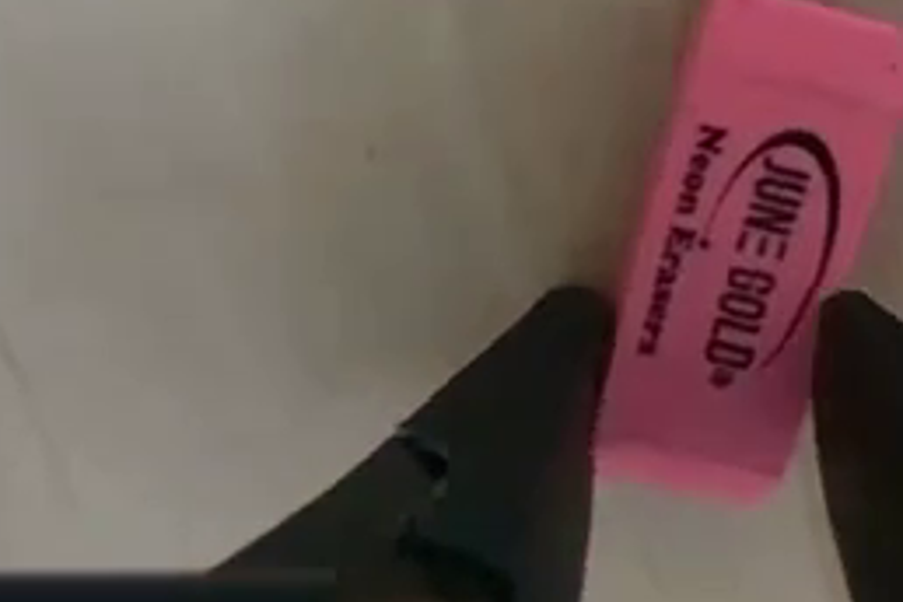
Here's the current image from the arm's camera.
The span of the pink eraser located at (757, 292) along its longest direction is 40 millimeters.
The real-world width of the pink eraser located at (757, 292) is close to 17 millimeters.
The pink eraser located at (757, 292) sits 88 millimeters from the camera.
